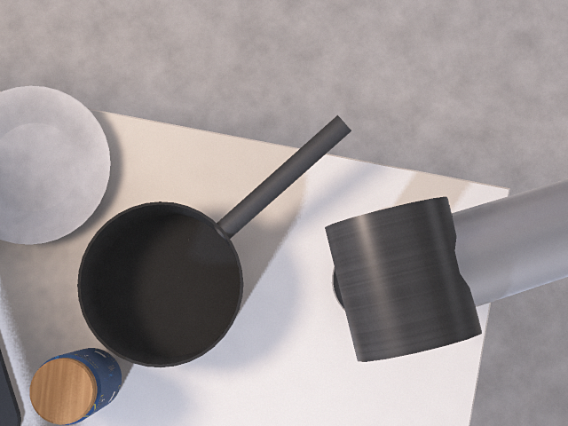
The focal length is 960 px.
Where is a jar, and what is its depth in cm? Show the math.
Location: (74, 385)
Edge pixels: (60, 355), (90, 415)
Size in the image = sqrt((90 - 60)**2 + (415 - 355)**2) = 67 px
True size ~ 6.6 cm
Distance from the camera = focal length * true size / size in the image = 960 * 6.6 / 67 = 94.6 cm
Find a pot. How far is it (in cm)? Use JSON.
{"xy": [177, 269], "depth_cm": 107.6}
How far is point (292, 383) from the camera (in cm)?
107.0
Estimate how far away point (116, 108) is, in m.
1.83
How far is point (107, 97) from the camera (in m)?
1.84
